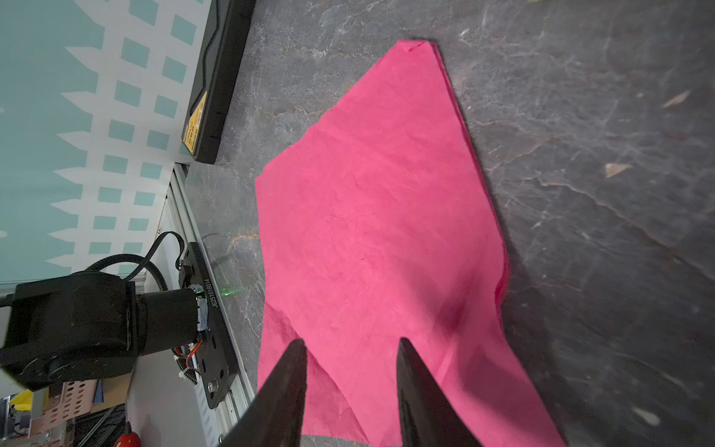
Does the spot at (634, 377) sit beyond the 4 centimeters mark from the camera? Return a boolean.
true
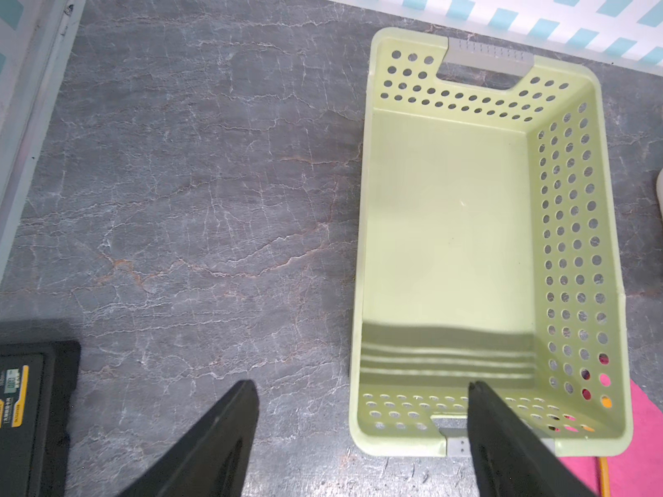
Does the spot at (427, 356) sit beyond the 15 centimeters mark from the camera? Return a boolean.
true
